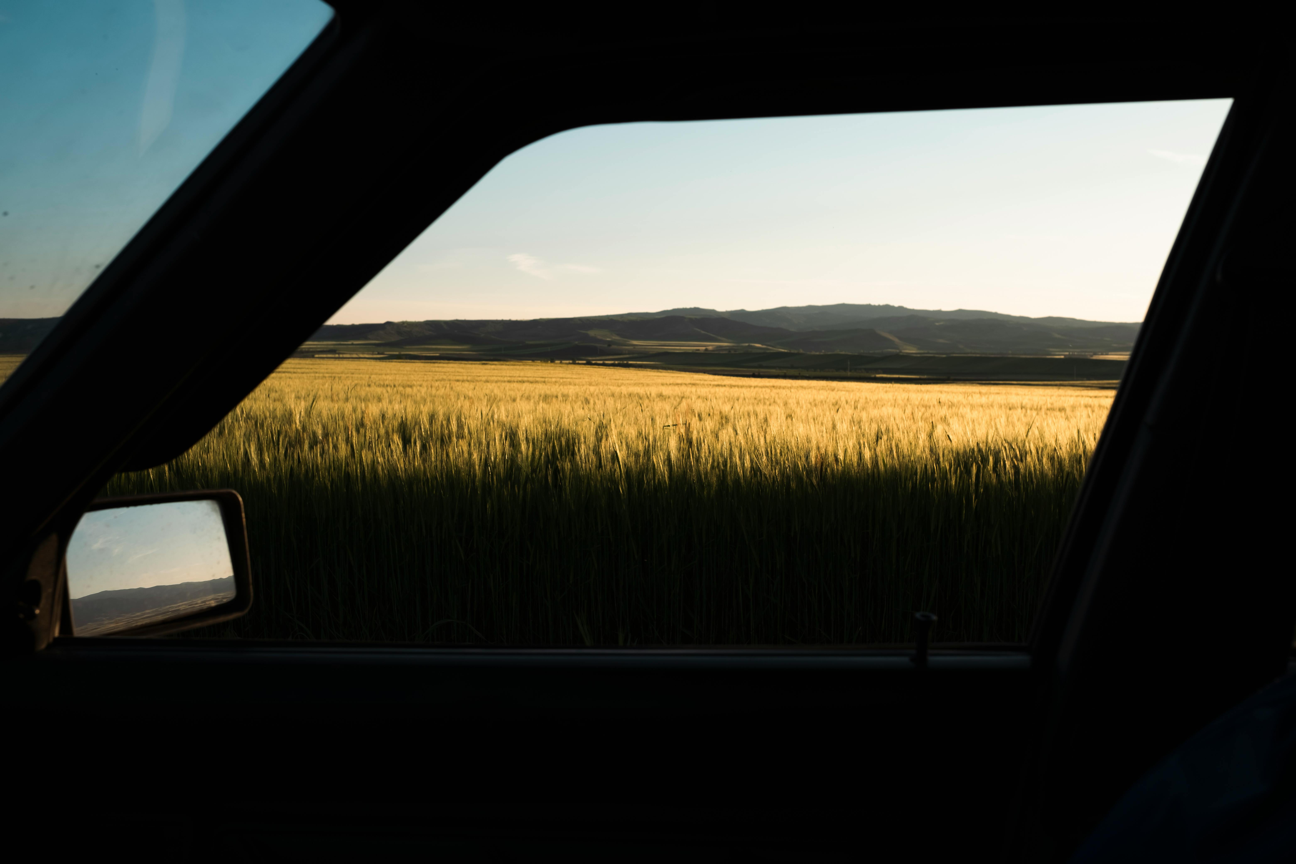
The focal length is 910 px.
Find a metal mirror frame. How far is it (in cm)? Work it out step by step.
Location: (235, 559)
Endpoints: (58, 623), (246, 534)
Apparent size = √((246 − 58)² + (623 − 534)²) = 208 px
True size ≈ 17.0 cm
Depth = focal length × true size ÷ apparent size = 910 × 17.0 ÷ 208 = 74.4 cm
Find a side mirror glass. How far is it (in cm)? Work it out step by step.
Location: (158, 564)
Endpoints: (68, 586), (246, 543)
Apparent size = √((246 − 68)² + (586 − 543)²) = 183 px
True size ≈ 14.5 cm
Depth = focal length × true size ÷ apparent size = 910 × 14.5 ÷ 183 = 72.1 cm
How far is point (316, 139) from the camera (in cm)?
58.6
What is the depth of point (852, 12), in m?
0.605
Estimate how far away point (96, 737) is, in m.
0.679
